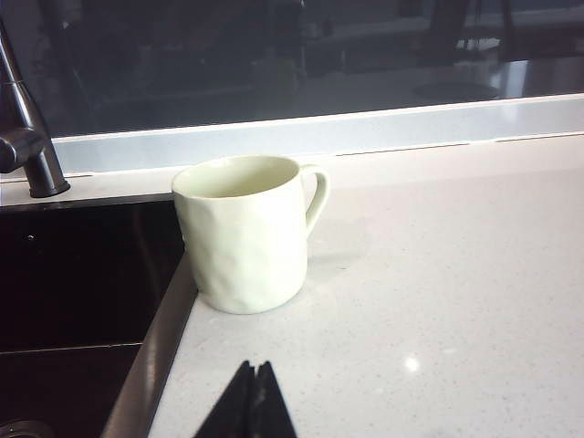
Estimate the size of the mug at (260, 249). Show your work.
True size ~ 11.8 cm
Edges: (246, 156), (269, 308)
Size in the image = sqrt((269 - 246)**2 + (308 - 156)**2) = 154 px
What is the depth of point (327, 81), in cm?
58.1
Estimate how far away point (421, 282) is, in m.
0.310
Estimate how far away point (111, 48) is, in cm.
55.8
